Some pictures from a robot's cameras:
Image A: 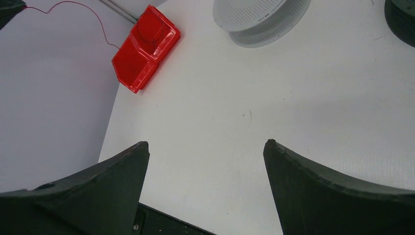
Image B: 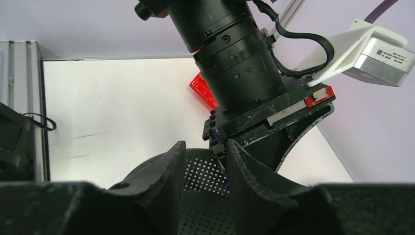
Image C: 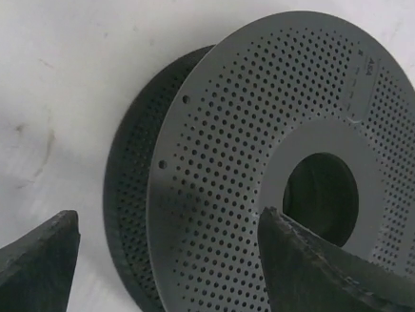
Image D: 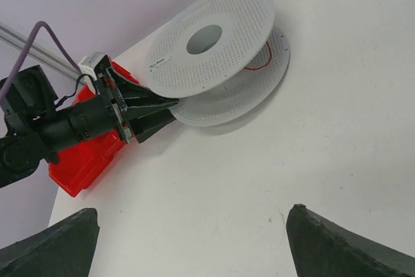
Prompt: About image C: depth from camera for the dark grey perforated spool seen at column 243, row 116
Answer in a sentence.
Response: Along the camera's viewing axis, the dark grey perforated spool seen at column 243, row 116 is 0.191 metres out.

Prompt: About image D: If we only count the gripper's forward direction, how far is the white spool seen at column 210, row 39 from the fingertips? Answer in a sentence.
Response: The axial distance from the jaws to the white spool seen at column 210, row 39 is 0.371 metres.

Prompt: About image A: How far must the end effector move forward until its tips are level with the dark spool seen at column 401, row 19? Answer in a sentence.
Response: Ignoring sideways offset, the dark spool seen at column 401, row 19 is ahead of the fingertips along the tool axis by 0.217 metres.

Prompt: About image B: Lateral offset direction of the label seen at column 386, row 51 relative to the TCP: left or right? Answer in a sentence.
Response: Compared with the jaws, the label seen at column 386, row 51 is off to the right.

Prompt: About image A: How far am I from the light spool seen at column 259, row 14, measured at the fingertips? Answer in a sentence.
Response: The Euclidean distance from the gripper fingertips to the light spool seen at column 259, row 14 is 0.331 metres.

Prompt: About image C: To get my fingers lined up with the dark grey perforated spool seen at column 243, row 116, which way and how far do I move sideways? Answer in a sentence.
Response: To be in line with the dark grey perforated spool seen at column 243, row 116, the fingertips should slide 0.035 metres right.

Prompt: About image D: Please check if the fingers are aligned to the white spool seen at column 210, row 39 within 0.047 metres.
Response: No

